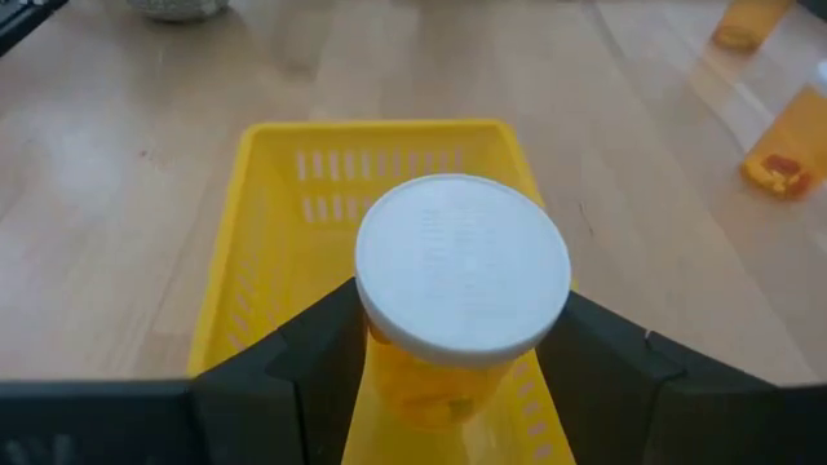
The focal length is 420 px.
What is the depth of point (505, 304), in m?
0.08
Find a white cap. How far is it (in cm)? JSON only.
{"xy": [463, 266], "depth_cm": 8.2}
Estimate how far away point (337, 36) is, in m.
0.34
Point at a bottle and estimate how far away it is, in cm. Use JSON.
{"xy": [785, 163], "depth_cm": 23.4}
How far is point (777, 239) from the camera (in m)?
0.22
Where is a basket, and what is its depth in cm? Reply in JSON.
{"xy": [314, 172], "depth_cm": 18.4}
